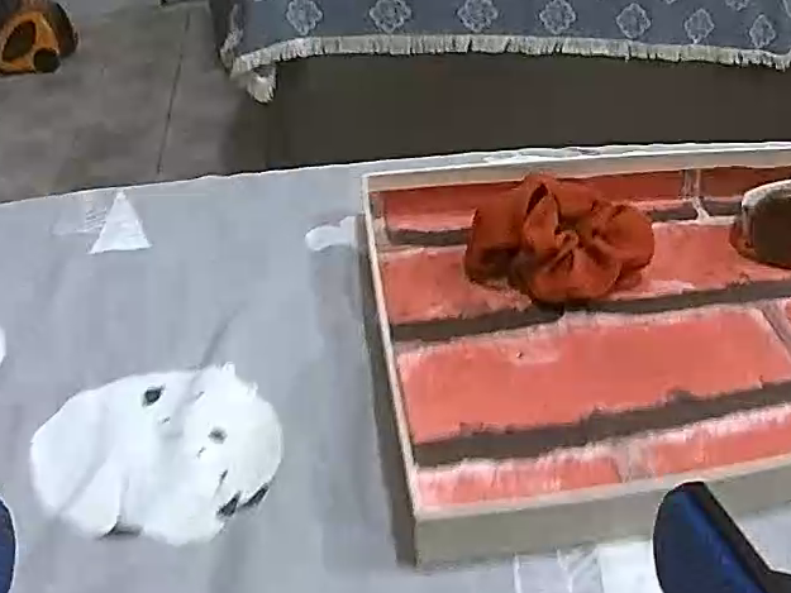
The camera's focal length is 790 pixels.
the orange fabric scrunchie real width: 89 mm
